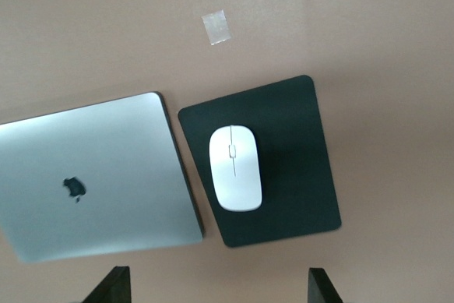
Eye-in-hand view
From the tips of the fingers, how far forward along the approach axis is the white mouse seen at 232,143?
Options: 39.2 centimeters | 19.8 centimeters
19.8 centimeters
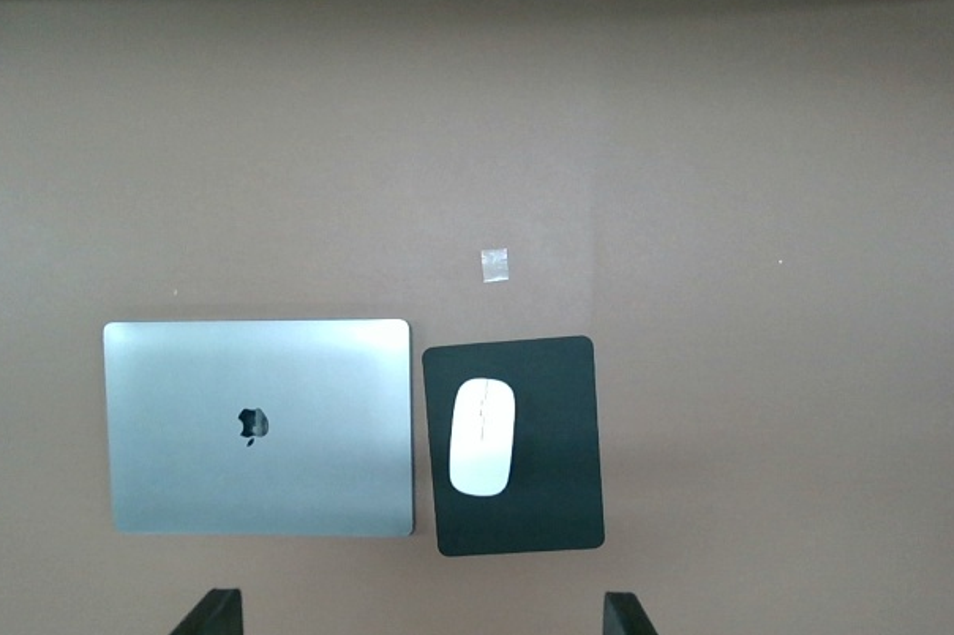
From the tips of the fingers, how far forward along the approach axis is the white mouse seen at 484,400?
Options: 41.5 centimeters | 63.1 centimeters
41.5 centimeters
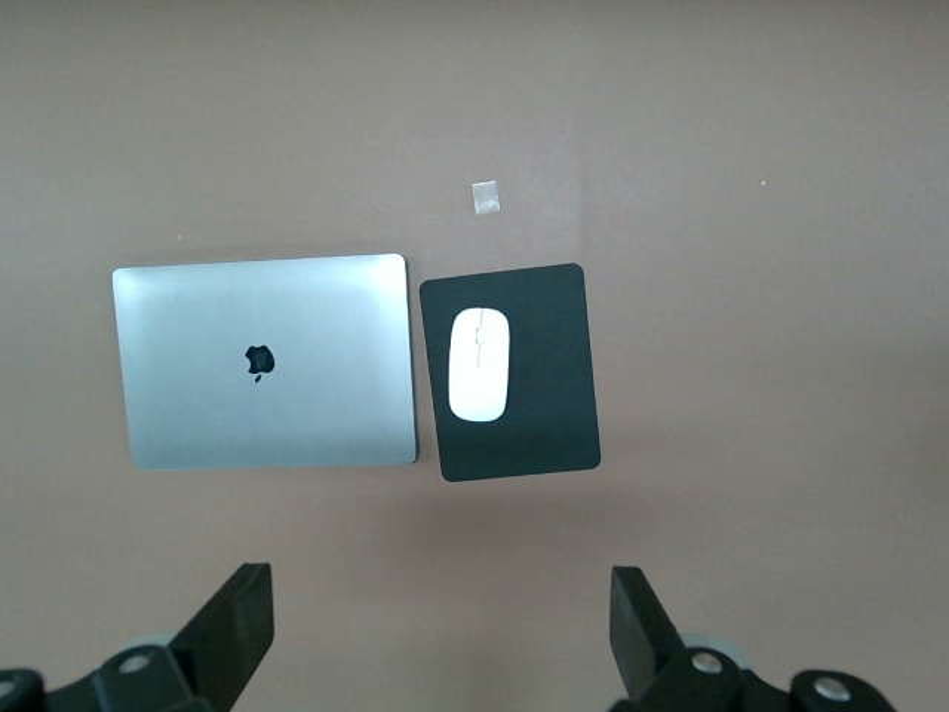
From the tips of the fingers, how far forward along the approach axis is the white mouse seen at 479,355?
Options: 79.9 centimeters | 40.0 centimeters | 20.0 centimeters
40.0 centimeters
